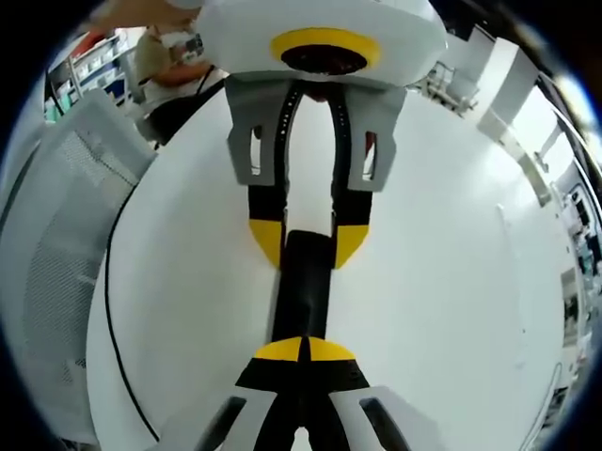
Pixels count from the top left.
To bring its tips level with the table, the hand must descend 0.018 m.
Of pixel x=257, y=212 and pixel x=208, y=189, pixel x=257, y=212 is higher.
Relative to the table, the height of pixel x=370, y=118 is 0.110 m.
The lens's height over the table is 0.155 m.
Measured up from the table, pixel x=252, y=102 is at 0.111 m.
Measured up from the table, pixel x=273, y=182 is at 0.073 m.
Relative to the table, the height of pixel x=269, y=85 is 0.119 m.
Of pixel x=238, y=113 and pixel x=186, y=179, pixel x=186, y=179 is lower.
